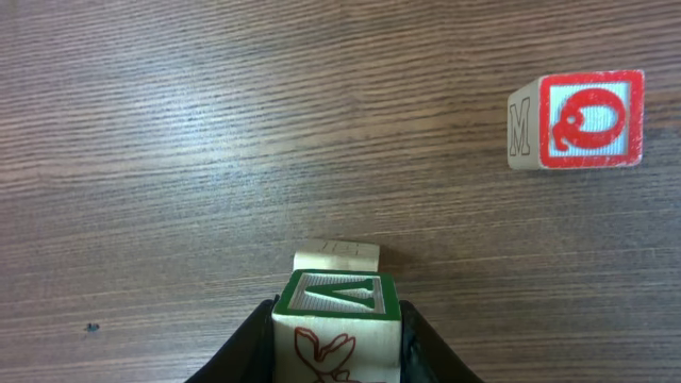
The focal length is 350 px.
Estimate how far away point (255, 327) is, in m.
0.075
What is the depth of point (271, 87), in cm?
15.3
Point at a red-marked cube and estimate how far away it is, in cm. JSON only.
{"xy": [576, 112], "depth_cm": 10.7}
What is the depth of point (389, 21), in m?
0.143
